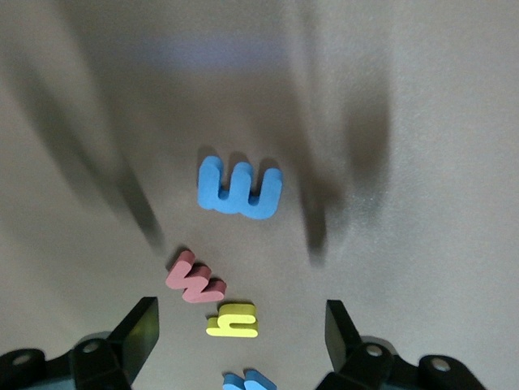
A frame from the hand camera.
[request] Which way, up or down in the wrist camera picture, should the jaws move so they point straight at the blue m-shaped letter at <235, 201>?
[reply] Up
